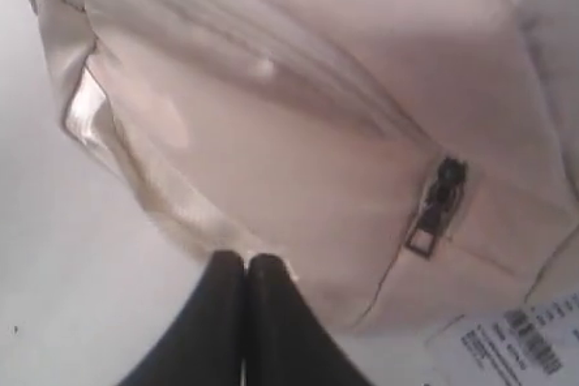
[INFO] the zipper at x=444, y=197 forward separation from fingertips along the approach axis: 125 millimetres.
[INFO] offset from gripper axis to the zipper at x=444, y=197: 79 millimetres to the right / 41 millimetres down.
